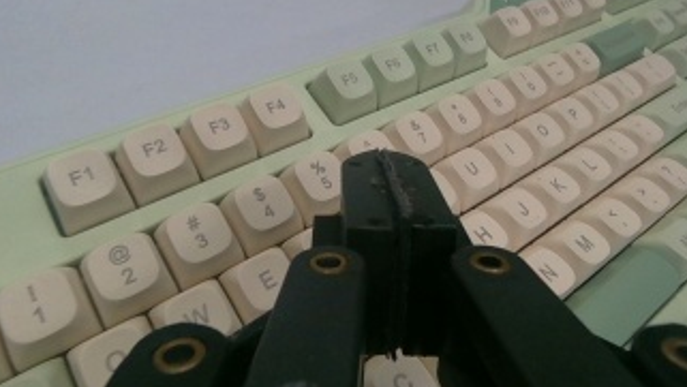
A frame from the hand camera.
(1) Under 2 inches from the camera, the surface at (3, 242)? Return a boolean.
Solution: False
(2) Give me the range from the camera to the mechanical keyboard near (521, 88). Don't guess: give "n/a" if it isn't shown.
Solution: 6.8 inches
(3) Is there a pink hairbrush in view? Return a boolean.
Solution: False
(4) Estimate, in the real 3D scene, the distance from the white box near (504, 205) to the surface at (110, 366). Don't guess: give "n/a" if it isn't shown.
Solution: n/a
